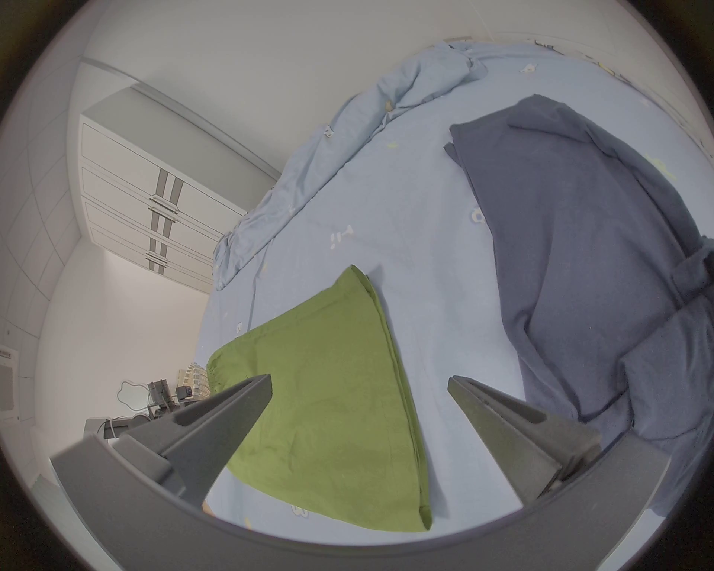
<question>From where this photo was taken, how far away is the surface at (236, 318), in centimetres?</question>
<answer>53 centimetres or so.</answer>
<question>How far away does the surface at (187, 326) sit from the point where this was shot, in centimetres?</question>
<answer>Somewhere near 270 centimetres.</answer>
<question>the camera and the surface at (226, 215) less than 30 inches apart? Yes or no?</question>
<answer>no</answer>
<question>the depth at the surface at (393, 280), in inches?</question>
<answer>It's roughly 8 inches from the lens.</answer>
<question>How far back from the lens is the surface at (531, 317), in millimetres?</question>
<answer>I'd say 108 millimetres.</answer>
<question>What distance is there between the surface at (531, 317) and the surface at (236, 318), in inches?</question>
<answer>Somewhere around 26 inches.</answer>
